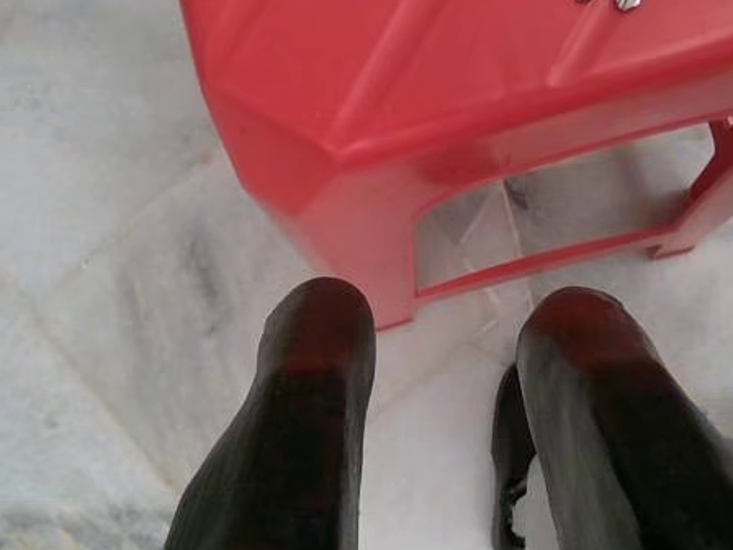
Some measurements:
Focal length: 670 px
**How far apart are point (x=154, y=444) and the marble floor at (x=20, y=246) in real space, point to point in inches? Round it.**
approximately 10 inches

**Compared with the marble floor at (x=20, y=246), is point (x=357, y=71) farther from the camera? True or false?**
false

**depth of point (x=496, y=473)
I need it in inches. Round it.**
approximately 24 inches

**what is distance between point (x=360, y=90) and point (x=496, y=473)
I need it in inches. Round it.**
approximately 19 inches

